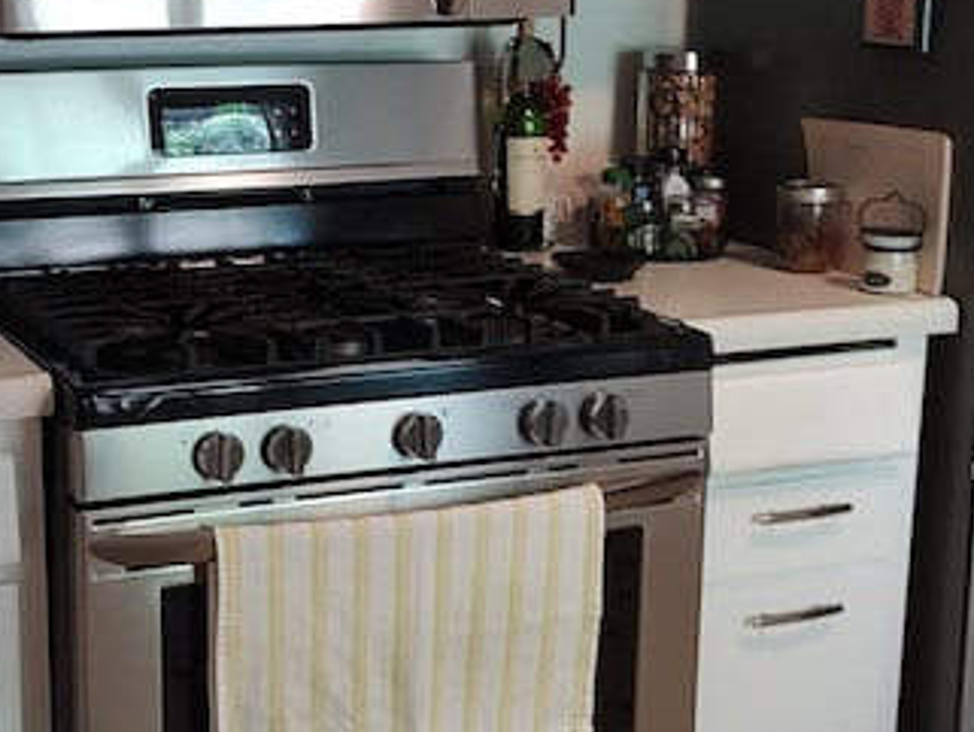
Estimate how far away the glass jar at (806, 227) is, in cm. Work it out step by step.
Edge pixels: (810, 180), (810, 274)
Real span: about 13.5 cm
Span in pixels = 274 - 180 = 94 px
Focal length: about 1820 px
Distance = focal length * real span / span in pixels = 1820 * 13.5 / 94 = 261.4 cm
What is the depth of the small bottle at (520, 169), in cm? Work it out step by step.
Edge pixels: (525, 85), (522, 253)
Real span: about 25.0 cm
Span in pixels = sqrt((525 - 522)^2 + (253 - 85)^2) = 168 px
Distance = focal length * real span / span in pixels = 1820 * 25.0 / 168 = 270.8 cm
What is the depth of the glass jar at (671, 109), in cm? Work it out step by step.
Edge pixels: (683, 49), (681, 169)
Real span: about 18.6 cm
Span in pixels = sqrt((683 - 681)^2 + (169 - 49)^2) = 120 px
Distance = focal length * real span / span in pixels = 1820 * 18.6 / 120 = 282.1 cm
